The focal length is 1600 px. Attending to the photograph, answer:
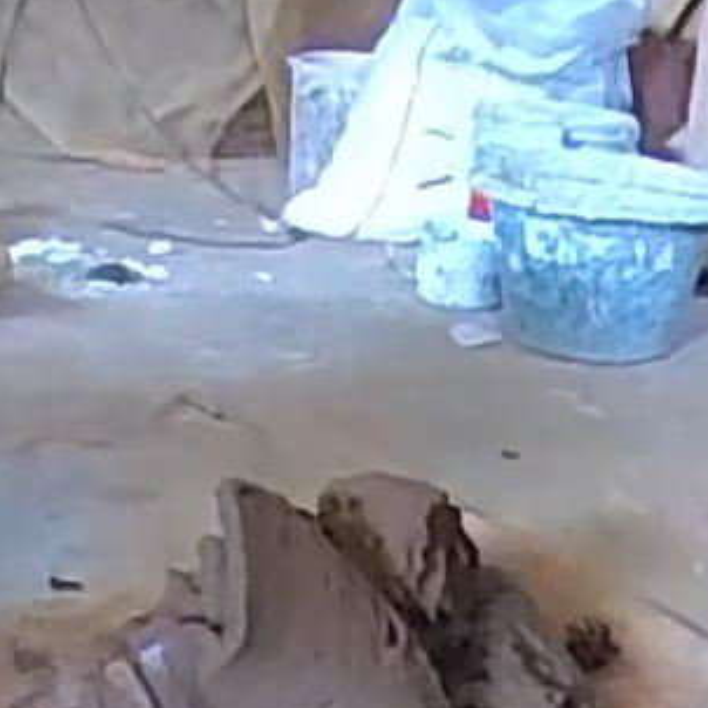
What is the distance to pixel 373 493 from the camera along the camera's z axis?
0.806m

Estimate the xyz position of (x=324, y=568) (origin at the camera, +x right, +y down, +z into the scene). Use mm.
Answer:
(-14, 100, 739)

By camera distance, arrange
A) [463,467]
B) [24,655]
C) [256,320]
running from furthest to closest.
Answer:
[256,320], [463,467], [24,655]

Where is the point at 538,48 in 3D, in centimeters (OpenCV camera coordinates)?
(19.7, -32.5, 172.2)

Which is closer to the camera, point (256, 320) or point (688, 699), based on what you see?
point (688, 699)

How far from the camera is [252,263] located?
1745mm

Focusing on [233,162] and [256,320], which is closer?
[256,320]

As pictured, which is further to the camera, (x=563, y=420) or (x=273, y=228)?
(x=273, y=228)

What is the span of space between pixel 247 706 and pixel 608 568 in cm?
40.2

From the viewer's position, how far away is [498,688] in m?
0.787

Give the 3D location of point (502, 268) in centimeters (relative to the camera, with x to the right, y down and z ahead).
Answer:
(14.1, -8.0, 151.0)

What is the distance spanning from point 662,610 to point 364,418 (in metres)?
0.358

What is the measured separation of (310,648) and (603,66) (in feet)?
3.890

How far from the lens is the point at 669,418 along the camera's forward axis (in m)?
1.342

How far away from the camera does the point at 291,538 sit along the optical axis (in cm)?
73.5

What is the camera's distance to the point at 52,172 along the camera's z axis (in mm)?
2103

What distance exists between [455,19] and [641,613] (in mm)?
914

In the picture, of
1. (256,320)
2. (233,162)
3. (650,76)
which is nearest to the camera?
(256,320)

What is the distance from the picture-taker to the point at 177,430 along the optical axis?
120.0 centimetres

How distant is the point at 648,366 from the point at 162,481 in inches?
21.80

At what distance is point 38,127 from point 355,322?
88.6 cm

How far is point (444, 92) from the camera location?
1.737m

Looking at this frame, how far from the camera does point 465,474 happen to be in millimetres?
1158
